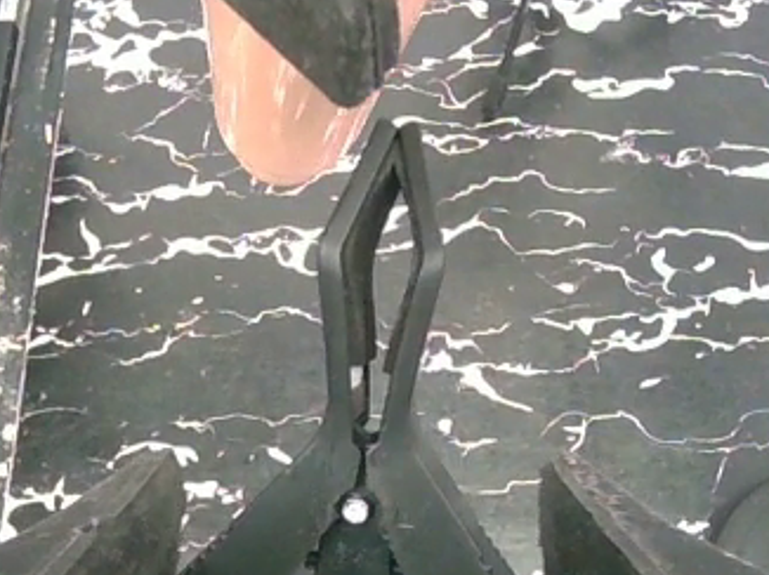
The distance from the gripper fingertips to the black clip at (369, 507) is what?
Approximately 1 centimetre
